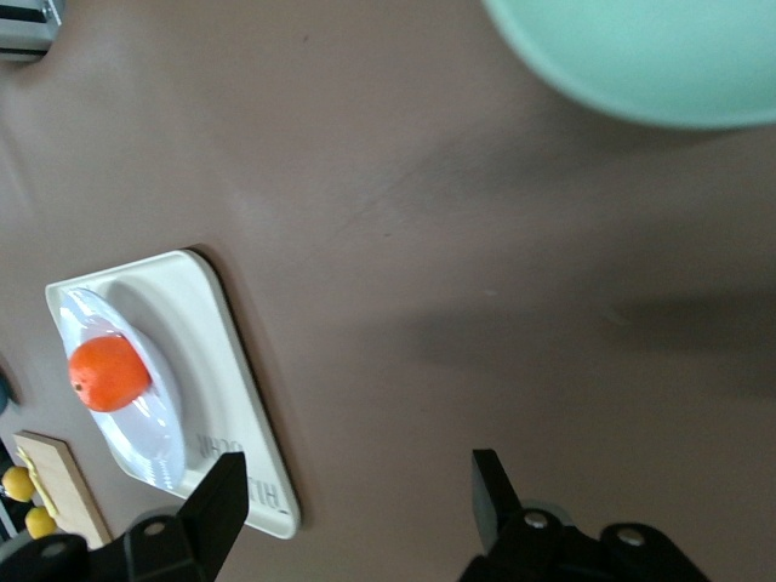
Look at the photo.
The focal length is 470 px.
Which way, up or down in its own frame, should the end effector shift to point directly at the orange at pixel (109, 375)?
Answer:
It's down.
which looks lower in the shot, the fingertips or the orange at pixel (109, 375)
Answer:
In the shot, the fingertips appear lower than the orange at pixel (109, 375).
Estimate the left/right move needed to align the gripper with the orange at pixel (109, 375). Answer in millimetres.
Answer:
Approximately 262mm to the left.
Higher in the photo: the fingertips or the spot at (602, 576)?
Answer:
In the photo, the fingertips appear higher than the spot at (602, 576).
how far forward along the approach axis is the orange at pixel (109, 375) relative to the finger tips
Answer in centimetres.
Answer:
29.1cm forward.
